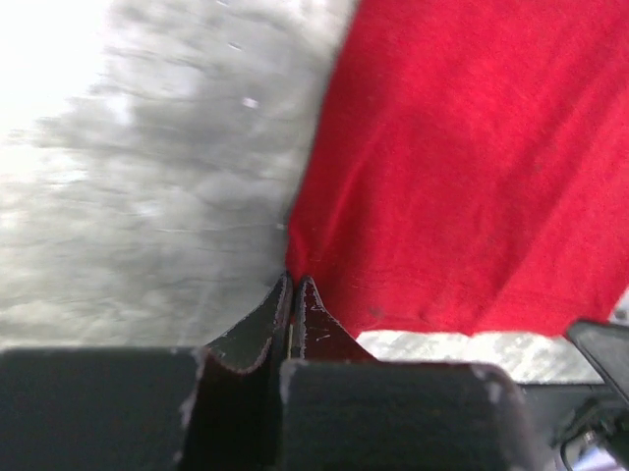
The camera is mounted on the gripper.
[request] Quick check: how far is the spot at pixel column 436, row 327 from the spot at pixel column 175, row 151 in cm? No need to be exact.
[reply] Approx. 15 cm.
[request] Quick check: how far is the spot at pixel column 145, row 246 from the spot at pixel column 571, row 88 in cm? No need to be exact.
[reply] Approx. 17 cm.
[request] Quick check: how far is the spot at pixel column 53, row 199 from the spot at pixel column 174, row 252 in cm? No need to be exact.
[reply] Approx. 4 cm.
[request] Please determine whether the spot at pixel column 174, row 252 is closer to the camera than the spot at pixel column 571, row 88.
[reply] Yes.
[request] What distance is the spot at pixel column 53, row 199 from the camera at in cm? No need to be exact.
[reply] Approx. 11 cm.
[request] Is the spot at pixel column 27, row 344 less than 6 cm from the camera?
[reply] No.
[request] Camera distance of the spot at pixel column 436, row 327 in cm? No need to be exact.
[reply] Approx. 20 cm.
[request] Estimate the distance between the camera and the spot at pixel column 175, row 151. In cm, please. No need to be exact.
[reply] Approx. 11 cm.
